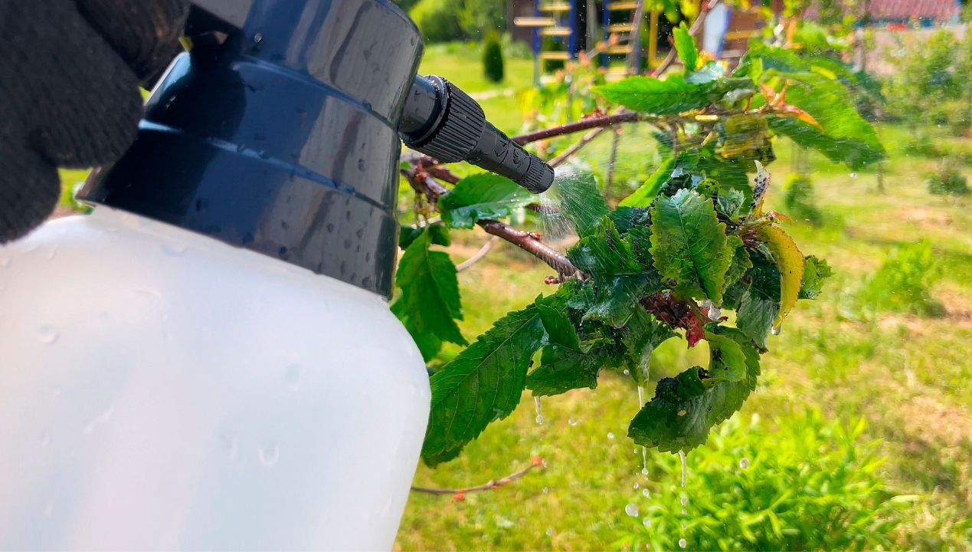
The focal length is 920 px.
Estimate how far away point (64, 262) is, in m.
0.287
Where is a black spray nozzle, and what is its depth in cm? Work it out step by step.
Pixel: (465, 134)
Endpoints: (407, 100), (552, 183)
Apparent span = √((552 − 407)² + (183 − 100)²) = 167 px
Real span ≈ 6.3 cm
Depth = focal length × real span / apparent span = 920 × 6.3 / 167 = 34.7 cm
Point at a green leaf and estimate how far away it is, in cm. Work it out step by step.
Pixel: (482, 382)
Endpoints: (423, 457), (537, 309)
Apparent span = √((537 − 423)² + (457 − 309)²) = 187 px
Real span ≈ 8.0 cm
Depth = focal length × real span / apparent span = 920 × 8.0 / 187 = 39.4 cm
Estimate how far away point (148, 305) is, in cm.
27.5
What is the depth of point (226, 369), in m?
0.274
